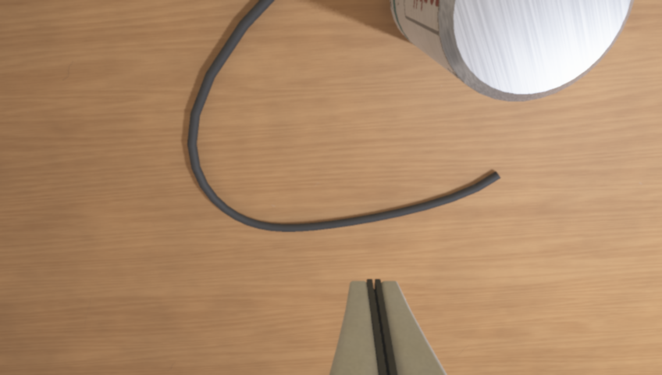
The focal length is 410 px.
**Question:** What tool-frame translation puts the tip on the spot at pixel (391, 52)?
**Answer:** Shift 2.8 centimetres to the right, 4.1 centimetres up and 18.1 centimetres forward.

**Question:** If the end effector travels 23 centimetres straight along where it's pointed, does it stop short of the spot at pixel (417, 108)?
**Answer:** No

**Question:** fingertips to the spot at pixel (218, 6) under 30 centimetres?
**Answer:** Yes

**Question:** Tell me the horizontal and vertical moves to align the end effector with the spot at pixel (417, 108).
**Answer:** Shift it 4.8 centimetres to the right and 0.4 centimetres up.

